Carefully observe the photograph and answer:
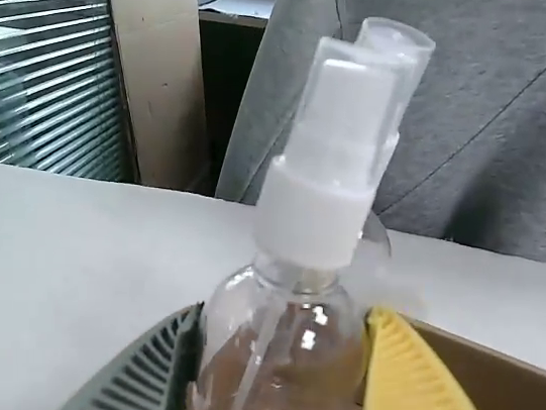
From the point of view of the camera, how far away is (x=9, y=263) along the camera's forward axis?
0.941 ft

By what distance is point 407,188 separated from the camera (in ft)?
1.32

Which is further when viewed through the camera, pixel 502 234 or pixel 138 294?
pixel 502 234

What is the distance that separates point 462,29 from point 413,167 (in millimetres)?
110

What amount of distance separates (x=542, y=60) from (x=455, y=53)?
5.6cm

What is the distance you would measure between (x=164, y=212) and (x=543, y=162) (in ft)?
0.97

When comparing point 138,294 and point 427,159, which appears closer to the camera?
point 138,294

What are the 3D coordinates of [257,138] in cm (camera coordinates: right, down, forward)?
(-1.4, -6.2, 42.9)

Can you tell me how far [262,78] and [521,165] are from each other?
0.721 feet

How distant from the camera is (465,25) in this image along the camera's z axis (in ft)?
1.08

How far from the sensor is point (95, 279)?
28.2cm

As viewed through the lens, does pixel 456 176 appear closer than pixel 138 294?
No

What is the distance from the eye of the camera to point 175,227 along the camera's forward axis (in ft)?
1.14

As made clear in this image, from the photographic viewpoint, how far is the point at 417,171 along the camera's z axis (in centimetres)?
39.2

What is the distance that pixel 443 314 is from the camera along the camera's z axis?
302mm

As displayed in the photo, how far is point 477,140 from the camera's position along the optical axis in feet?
1.20

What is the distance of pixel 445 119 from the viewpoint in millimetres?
366

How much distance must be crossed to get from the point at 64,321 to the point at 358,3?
295 mm

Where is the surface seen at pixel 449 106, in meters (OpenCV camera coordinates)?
(0.135, -0.075, 0.360)

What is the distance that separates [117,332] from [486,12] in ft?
1.03

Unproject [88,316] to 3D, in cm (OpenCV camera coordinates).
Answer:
(-10.5, 6.4, 25.5)
